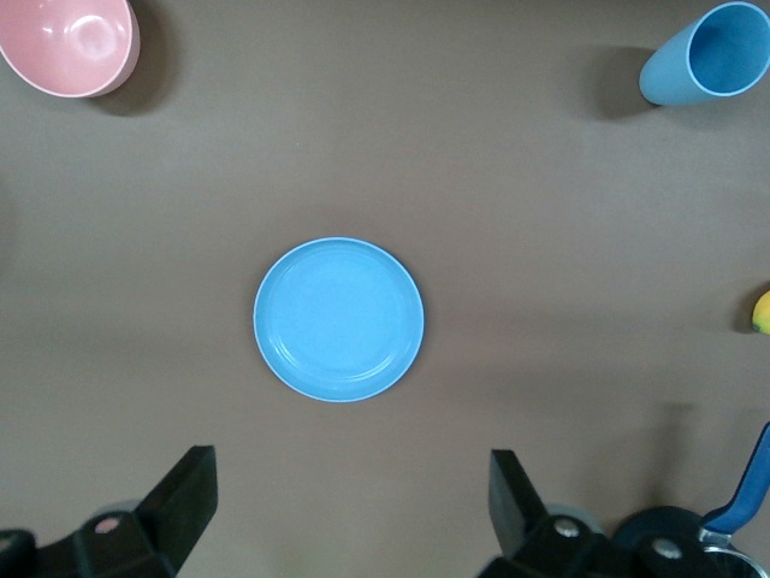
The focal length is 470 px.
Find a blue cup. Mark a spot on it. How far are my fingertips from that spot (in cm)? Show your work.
Where the fingertips would meet: at (357, 460), depth ≈ 16.4 cm
Blue cup: at (717, 57), depth ≈ 47.9 cm
Ahead = object depth - fingertip depth = 47.9 - 16.4 = 31.5 cm
Right of the fingertips ≈ 35.3 cm
Down from the fingertips ≈ -30.2 cm
Total distance = sqrt(ahead^2 + right^2 + down^2) = sqrt(31.5^2 + 35.3^2 + (-30.2)^2) = 56.1 cm
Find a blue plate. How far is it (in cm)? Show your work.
Position in the image: (338, 306)
Edge pixels: (254, 319), (422, 319)
Size in pixels = 422 - 254 = 168 px
Real size ≈ 19.8 cm
Depth = focal length * real size / size in pixels = 470 * 19.8 / 168 = 55.4 cm
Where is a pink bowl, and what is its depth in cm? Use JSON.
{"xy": [73, 48], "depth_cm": 49.4}
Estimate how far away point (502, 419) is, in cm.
59.3
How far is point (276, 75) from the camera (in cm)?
51.0
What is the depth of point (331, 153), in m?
0.53
